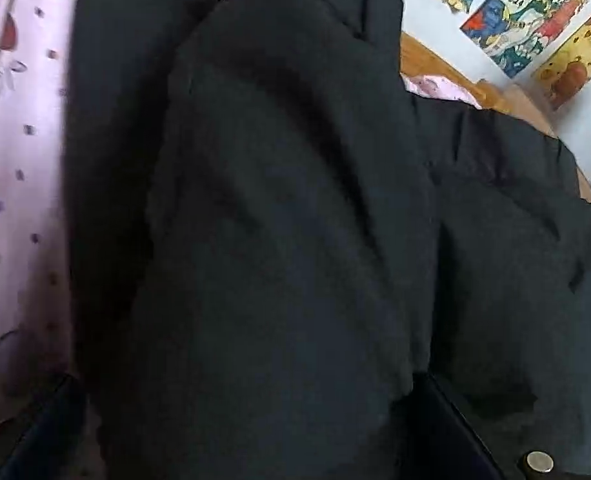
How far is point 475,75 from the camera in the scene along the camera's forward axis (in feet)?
2.41

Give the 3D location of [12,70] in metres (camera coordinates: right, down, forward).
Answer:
(-0.062, -0.040, 0.067)

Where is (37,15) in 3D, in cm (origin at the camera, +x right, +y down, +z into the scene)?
(-6.3, -6.0, 7.4)

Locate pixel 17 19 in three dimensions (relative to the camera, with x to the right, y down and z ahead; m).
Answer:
(-0.064, -0.055, 0.068)

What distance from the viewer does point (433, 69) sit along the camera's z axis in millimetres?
599

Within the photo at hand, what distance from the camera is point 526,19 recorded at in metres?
0.61

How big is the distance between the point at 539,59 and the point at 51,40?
3.219 feet

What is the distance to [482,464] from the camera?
2.71 inches

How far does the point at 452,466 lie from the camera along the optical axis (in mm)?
81

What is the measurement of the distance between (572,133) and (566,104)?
20.4 centimetres

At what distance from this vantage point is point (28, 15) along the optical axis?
0.07 meters

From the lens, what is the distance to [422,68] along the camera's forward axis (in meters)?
0.59

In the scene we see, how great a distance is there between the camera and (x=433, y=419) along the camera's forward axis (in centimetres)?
9.4

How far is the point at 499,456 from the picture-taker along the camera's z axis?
6.8 cm
